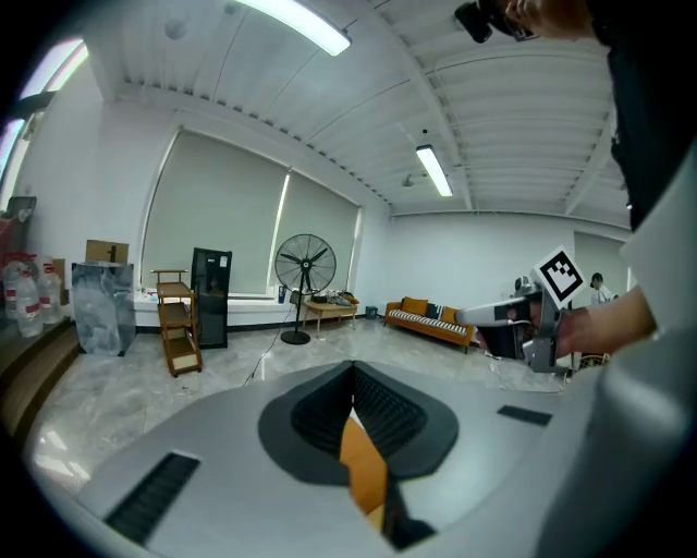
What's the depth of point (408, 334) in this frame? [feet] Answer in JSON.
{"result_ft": 10.1}

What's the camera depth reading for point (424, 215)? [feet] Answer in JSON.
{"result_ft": 11.5}

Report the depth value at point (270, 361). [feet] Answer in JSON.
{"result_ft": 5.0}

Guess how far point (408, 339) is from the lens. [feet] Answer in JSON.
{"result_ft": 9.3}

